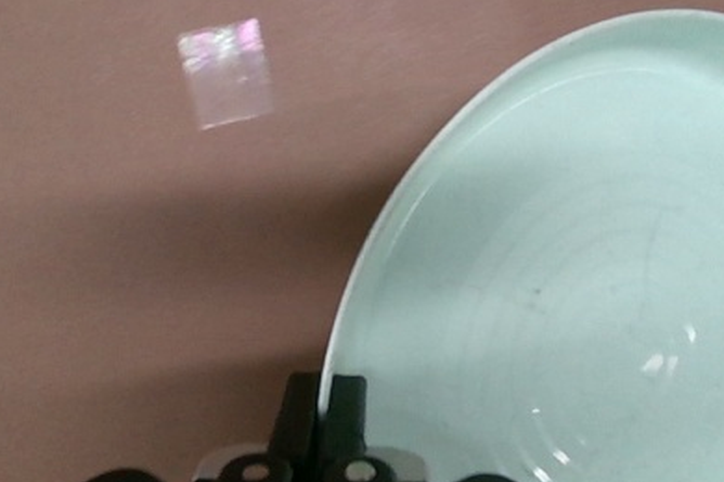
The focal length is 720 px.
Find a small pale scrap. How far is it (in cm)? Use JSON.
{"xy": [225, 65], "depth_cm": 21.3}
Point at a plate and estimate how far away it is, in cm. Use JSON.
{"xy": [633, 295], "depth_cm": 18.1}
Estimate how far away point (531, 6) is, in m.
0.217
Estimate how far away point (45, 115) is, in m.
0.211
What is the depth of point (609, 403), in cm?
18.4
